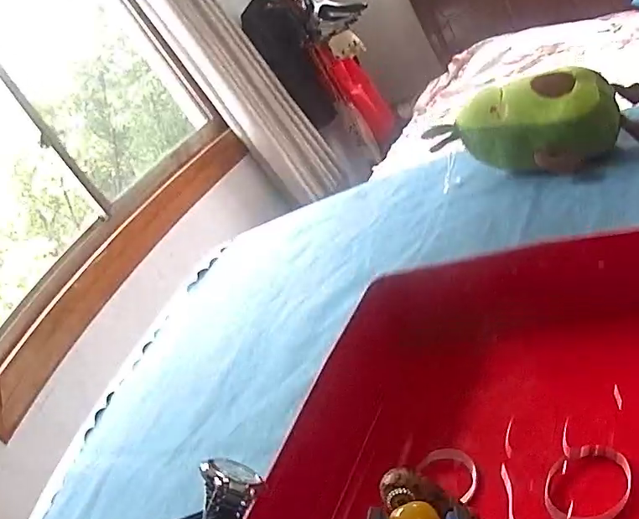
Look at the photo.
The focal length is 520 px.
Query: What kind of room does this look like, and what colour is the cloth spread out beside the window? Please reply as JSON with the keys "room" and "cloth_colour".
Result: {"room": "bedroom", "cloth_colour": "light blue"}
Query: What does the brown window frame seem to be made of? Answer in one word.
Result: Wood
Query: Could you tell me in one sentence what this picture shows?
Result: A red tray holding a couple of ring-shaped bands and other small items sits on a light blue cloth, with a green avocado-like plush toy behind it and a window looking out on trees to the left.
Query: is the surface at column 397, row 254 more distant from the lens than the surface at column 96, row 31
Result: No
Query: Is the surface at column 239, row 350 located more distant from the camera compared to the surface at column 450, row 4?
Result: No
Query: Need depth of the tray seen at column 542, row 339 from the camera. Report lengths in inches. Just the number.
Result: 13.2
